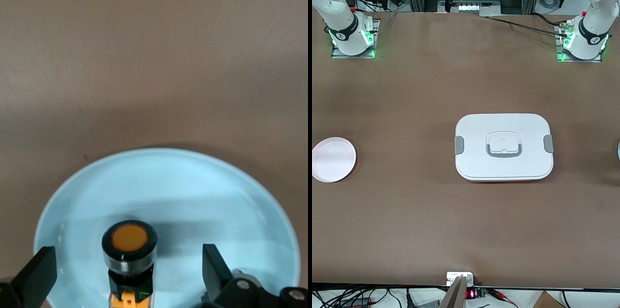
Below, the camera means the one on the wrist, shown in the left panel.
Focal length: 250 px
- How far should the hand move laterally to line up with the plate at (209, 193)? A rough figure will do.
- Right: 54mm.
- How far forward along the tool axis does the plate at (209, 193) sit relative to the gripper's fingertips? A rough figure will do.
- 13mm.
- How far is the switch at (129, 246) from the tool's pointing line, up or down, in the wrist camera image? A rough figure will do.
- Up: 11mm.
